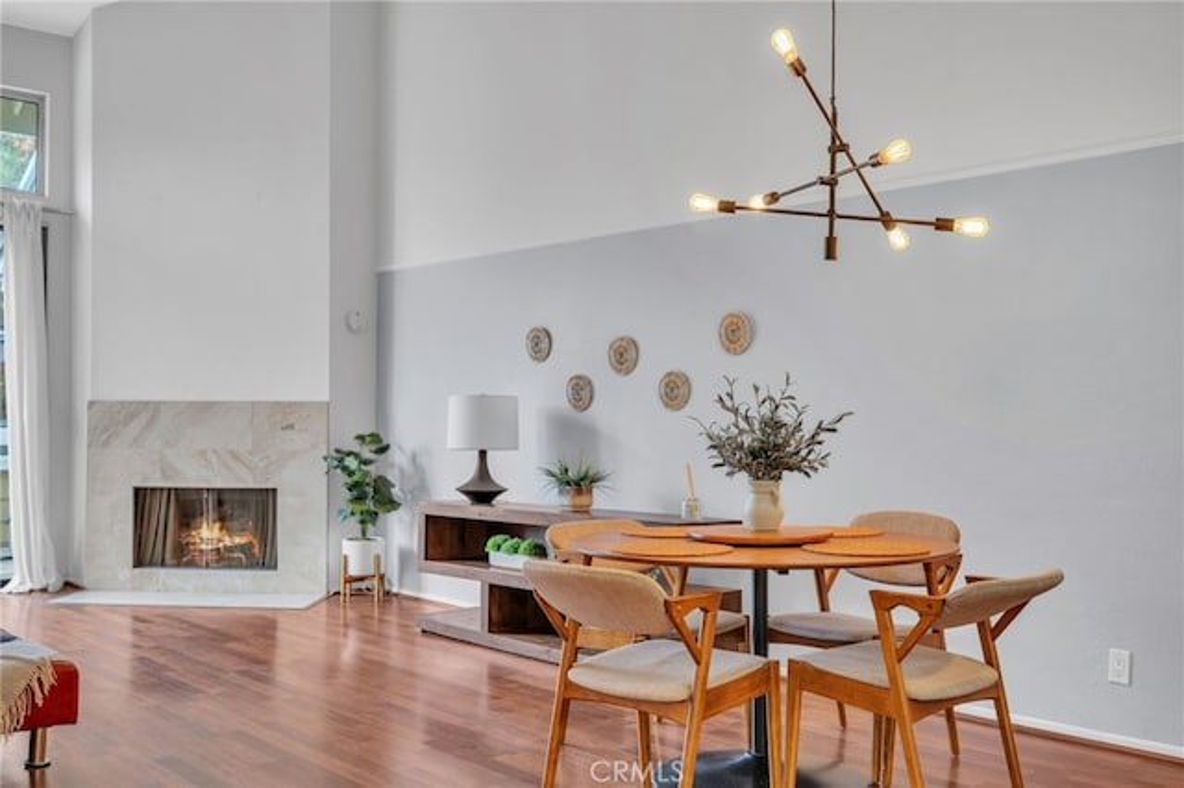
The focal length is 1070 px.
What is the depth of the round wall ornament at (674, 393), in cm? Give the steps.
Edge pixels: (674, 370), (674, 411)
Real size ≈ 20.7 cm
Apparent size = 411 − 370 = 41 px
Depth = focal length × real size / apparent size = 1070 × 20.7 / 41 = 540.2 cm
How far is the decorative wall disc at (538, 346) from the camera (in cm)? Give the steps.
Edge pixels: (538, 325), (538, 363)
Real size ≈ 21.7 cm
Apparent size = 363 − 325 = 38 px
Depth = focal length × real size / apparent size = 1070 × 21.7 / 38 = 611.0 cm
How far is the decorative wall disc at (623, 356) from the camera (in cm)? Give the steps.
Edge pixels: (623, 336), (623, 376)
Real size ≈ 21.2 cm
Apparent size = 376 − 336 = 40 px
Depth = focal length × real size / apparent size = 1070 × 21.2 / 40 = 567.1 cm
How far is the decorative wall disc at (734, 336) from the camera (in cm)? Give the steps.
Edge pixels: (736, 311), (736, 355)
Real size ≈ 21.0 cm
Apparent size = 355 − 311 = 44 px
Depth = focal length × real size / apparent size = 1070 × 21.0 / 44 = 510.7 cm
